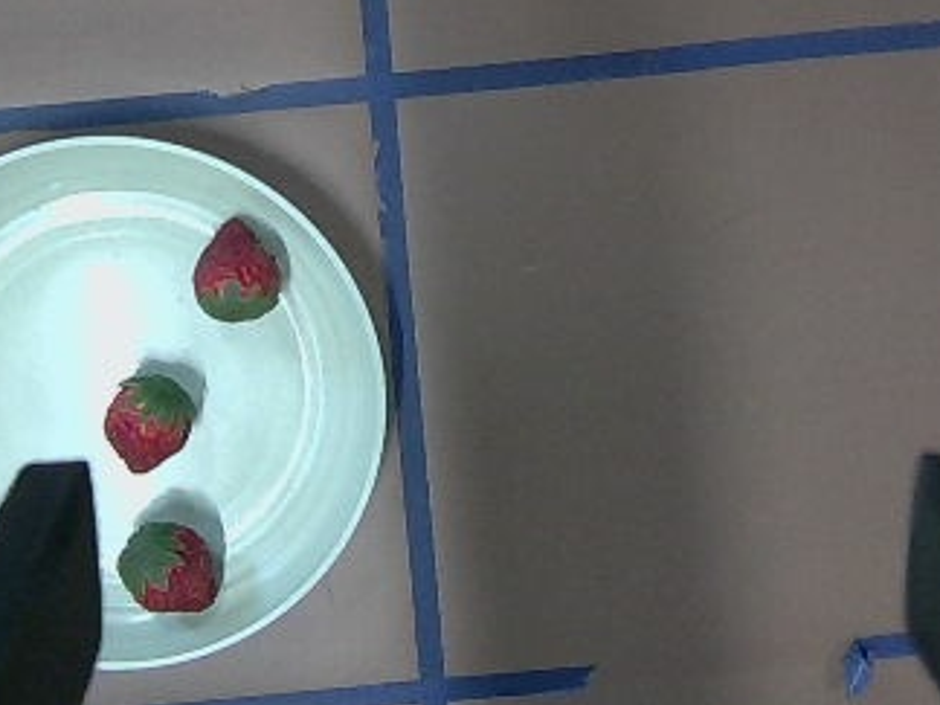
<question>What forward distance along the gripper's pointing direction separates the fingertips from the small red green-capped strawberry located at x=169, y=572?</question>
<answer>0.299 metres</answer>
